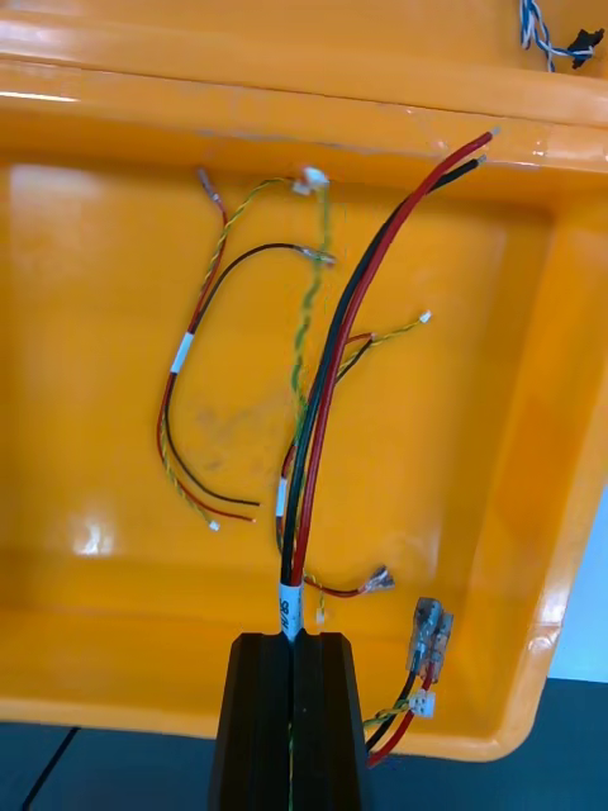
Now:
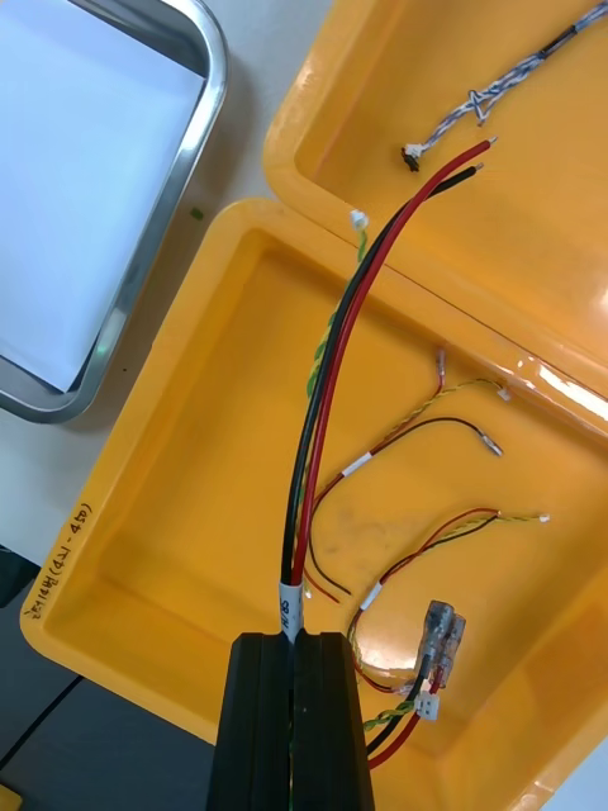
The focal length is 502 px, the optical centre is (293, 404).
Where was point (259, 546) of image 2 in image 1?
[134, 496]
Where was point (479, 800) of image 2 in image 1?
[496, 669]
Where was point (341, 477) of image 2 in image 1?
[173, 376]
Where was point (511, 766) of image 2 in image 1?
[511, 615]
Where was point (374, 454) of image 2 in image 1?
[194, 331]
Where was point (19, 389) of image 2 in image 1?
out of view
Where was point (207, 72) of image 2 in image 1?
out of view
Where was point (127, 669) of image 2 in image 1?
[28, 691]
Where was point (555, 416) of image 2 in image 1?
[375, 185]
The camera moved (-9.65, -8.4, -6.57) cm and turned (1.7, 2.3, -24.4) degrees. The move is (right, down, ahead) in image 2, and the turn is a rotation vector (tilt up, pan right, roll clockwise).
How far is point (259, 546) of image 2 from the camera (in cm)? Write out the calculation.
In image 1: (134, 496)
Lens distortion: small
Corrected for the turn = (134, 496) rotated by (-1.7, -2.3, 24.4) degrees = (84, 433)
Parallax in x = 84 - 259 = -175 px
Pixels from centre = 84 - 293 = -209 px
Depth = (focal length * move right - pixels from centre * move ahead) / parallax = (502 * (-9.65) - (-209) * (-6.57)) / (-175) = (-4844.3 - 1373.13) / (-175) = -6217.43 / (-175) = 35.5 cm
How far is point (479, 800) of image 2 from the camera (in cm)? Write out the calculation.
In image 1: (496, 669)
Lens distortion: small
Corrected for the turn = (496, 669) rotated by (-1.7, -2.3, 24.4) degrees = (346, 742)
Parallax in x = 346 - 479 = -133 px
Pixels from centre = 346 - 293 = 53 px
Depth = (focal length * move right - pixels from centre * move ahead) / parallax = (502 * (-9.65) - 53 * (-6.57)) / (-133) = (-4844.3 - (-348.21)) / (-133) = -4496.09 / (-133) = 33.8 cm
